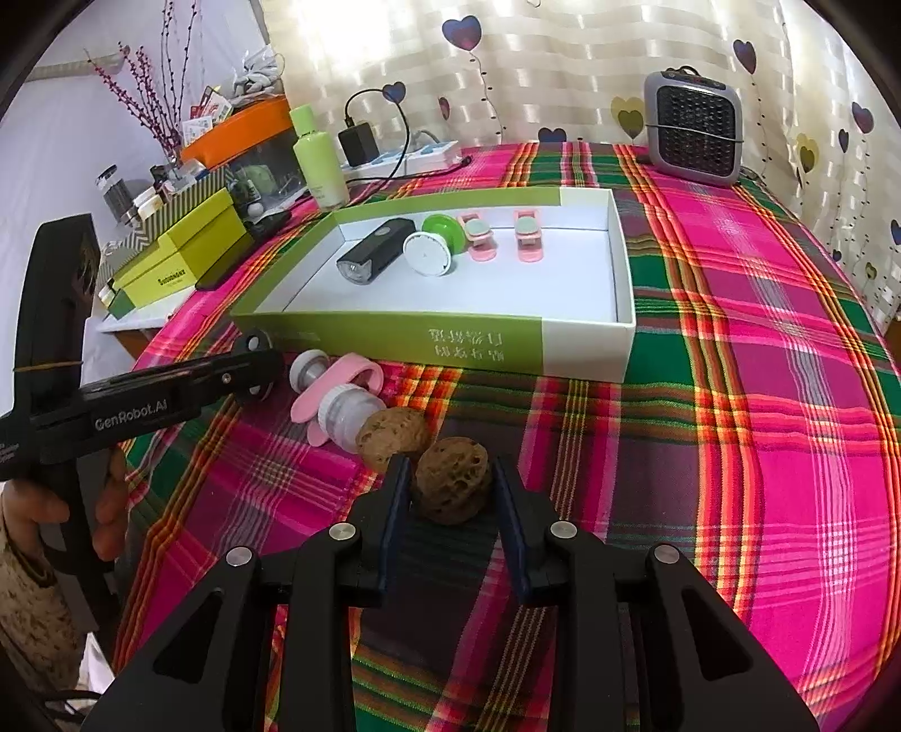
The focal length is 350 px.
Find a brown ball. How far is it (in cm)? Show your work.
Position in the image: (392, 431)
Edge pixels: (359, 453), (424, 420)
Size in pixels = √((424 - 359)² + (453 - 420)²) = 73 px
Real size ≈ 2.9 cm
Distance = focal length · real size / size in pixels = 350 · 2.9 / 73 = 13.9 cm
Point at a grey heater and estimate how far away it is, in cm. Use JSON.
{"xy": [692, 128], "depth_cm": 22.5}
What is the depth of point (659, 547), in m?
0.065
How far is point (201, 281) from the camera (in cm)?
36.6
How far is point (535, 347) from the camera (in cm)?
14.1
